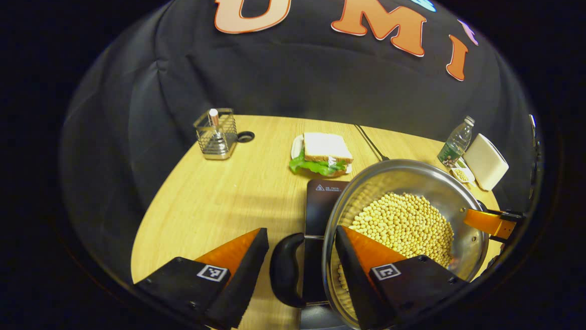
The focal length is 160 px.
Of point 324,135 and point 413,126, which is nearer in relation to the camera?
point 324,135

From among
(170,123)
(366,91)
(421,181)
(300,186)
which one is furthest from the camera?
(170,123)

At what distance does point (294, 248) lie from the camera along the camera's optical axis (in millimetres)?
167

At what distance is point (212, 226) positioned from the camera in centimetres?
21.8

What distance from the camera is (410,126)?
538mm

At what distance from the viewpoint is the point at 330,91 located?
1.565 ft

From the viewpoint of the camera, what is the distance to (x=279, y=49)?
375 mm

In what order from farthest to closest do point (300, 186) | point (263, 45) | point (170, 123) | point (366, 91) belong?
point (170, 123)
point (366, 91)
point (263, 45)
point (300, 186)

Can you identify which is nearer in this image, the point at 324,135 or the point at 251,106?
the point at 324,135

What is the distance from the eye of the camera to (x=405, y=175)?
6.85 inches

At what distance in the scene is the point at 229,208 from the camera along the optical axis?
250 millimetres

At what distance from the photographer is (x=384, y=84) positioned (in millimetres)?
423

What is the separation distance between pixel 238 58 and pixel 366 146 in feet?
1.744

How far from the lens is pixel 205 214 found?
232 mm

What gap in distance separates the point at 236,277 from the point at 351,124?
621 mm

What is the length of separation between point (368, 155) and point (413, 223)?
28.9cm

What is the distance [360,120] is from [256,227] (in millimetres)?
545

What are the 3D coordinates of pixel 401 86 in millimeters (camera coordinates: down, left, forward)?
(-320, -389, 412)

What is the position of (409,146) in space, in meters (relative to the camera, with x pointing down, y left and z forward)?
(-0.076, -0.426, 0.471)

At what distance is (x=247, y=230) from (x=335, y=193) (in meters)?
0.152

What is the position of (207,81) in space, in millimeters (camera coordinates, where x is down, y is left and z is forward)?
(-366, 335, 481)

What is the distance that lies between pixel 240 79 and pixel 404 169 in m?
0.567

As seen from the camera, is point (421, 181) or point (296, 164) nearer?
point (421, 181)
